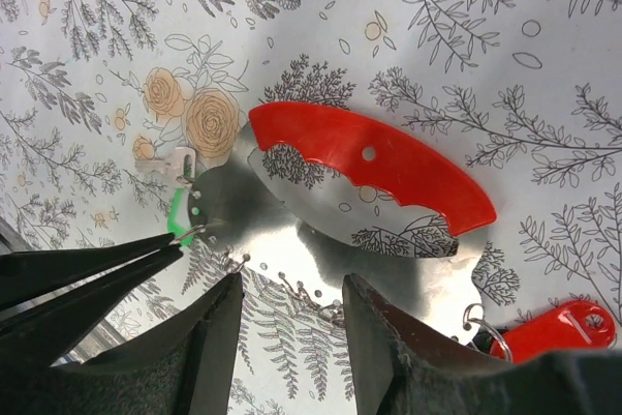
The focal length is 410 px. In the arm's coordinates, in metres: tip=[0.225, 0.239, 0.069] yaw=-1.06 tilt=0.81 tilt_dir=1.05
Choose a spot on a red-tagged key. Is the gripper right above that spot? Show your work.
Red-tagged key: at (577, 324)
Where the gripper would land: (351, 246)
Offset right in the image ≈ 0.097 m
Offset up in the image ≈ -0.022 m
Image right, in the arm's axes = (cos(yaw), sin(yaw)) = (cos(-1.06), sin(-1.06)) = (0.489, -0.872)
Image up, in the arm's axes = (-sin(yaw), cos(yaw)) = (0.872, 0.489)
Move = offset right * image right + offset up * image up = 0.097 * (0.489, -0.872) + (-0.022) * (0.872, 0.489) = (0.028, -0.095) m
Goal = tip + move = (0.225, 0.239) + (0.028, -0.095) = (0.253, 0.144) m
Length of the move = sqrt(0.028^2 + (-0.095)^2) = 0.099 m
Lined up (within 0.02 m)? 0.099 >= 0.02, so no
